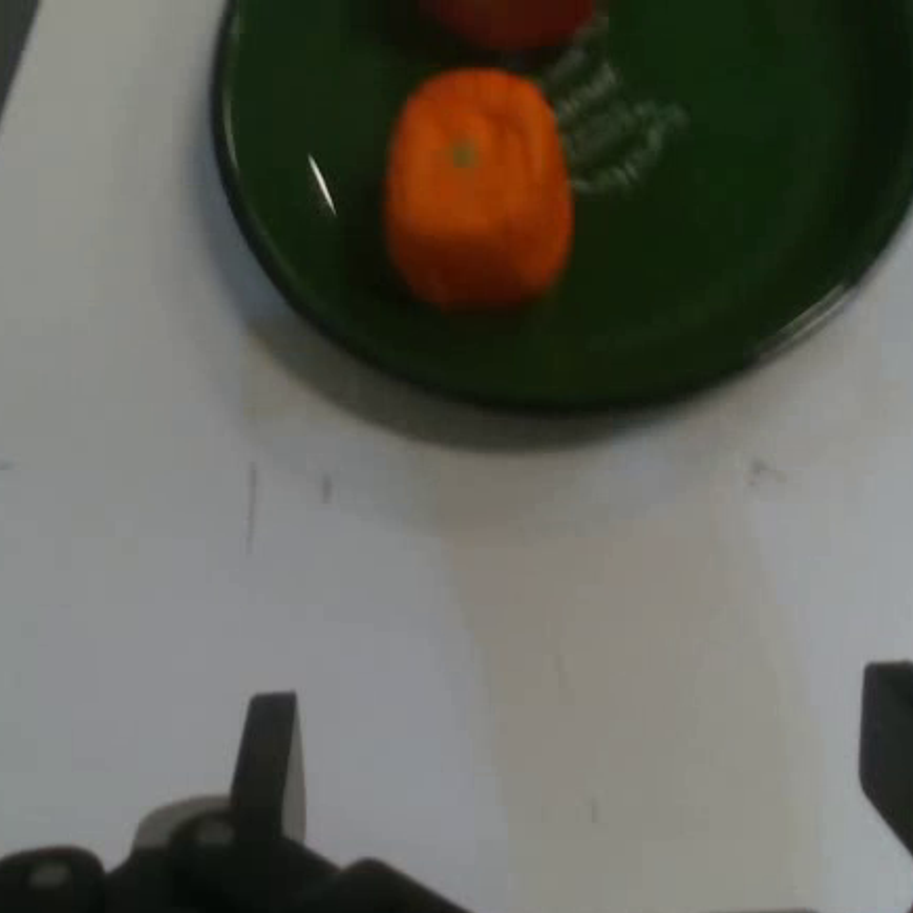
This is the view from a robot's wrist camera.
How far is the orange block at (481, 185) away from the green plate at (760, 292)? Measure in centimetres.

Around 9.1 centimetres.

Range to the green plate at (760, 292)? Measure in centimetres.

Around 38.5 centimetres.

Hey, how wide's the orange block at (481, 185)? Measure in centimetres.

Around 5.7 centimetres.

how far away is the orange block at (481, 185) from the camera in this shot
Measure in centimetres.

Around 37.3 centimetres.

